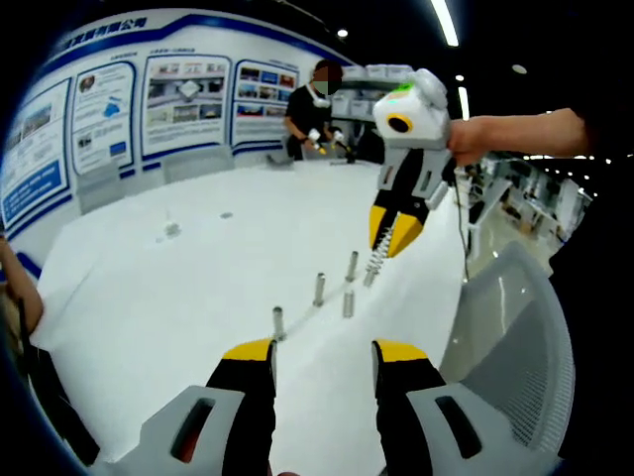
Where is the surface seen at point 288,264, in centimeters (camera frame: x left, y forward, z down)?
(6.0, 39.7, 4.1)

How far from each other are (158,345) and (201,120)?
2.223 m

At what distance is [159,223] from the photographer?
477 mm

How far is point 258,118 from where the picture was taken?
7.011 feet

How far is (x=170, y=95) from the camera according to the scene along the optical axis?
1.222 m

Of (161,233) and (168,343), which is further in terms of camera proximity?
(161,233)

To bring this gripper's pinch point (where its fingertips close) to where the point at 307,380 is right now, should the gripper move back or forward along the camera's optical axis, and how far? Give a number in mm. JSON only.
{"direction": "forward", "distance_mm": 91}

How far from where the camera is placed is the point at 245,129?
2087mm

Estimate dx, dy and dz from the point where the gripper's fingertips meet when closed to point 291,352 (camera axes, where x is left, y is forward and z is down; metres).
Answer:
(0.040, 0.123, 0.080)

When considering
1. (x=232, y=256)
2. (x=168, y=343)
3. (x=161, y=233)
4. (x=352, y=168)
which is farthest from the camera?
(x=352, y=168)

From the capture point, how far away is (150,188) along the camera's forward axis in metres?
1.509

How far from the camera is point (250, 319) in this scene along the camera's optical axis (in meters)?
0.275

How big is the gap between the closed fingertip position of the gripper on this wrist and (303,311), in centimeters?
19.2

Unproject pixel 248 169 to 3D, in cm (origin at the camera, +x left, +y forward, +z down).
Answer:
(41.7, 111.0, -42.5)

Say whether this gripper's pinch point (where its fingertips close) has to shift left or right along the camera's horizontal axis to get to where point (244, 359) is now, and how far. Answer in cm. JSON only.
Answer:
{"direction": "left", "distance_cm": 3.8}

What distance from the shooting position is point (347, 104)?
2.391 m

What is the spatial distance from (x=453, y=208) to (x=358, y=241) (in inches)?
28.37

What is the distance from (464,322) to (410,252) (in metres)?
0.222

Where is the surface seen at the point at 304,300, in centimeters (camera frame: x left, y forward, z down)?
(2.5, 32.1, 9.1)

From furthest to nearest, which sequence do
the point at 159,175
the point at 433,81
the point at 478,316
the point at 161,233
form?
the point at 159,175
the point at 161,233
the point at 478,316
the point at 433,81

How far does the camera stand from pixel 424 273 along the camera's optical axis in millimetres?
412

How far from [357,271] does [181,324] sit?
0.322m

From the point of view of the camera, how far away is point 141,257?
0.341m

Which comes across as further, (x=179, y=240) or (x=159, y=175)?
(x=159, y=175)

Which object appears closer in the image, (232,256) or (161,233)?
(232,256)

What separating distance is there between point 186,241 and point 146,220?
0.247m

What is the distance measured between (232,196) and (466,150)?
2.297 feet
